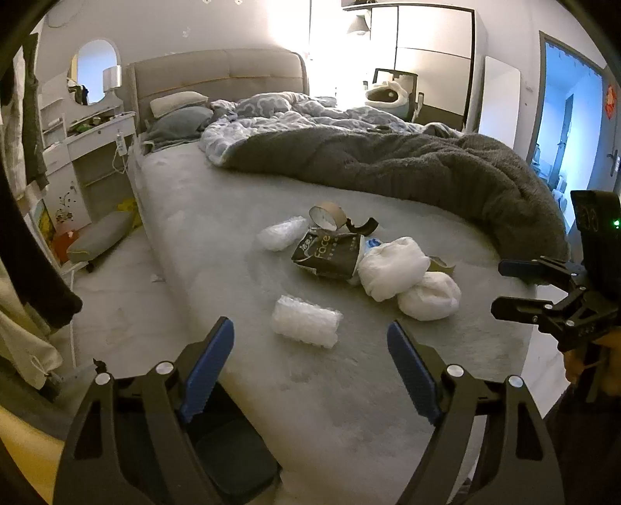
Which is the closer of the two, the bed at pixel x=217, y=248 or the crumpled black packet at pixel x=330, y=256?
The crumpled black packet
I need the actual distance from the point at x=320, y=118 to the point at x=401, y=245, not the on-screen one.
124.2 cm
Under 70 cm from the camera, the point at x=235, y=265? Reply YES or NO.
YES
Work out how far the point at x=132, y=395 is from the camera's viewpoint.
5.5 cm
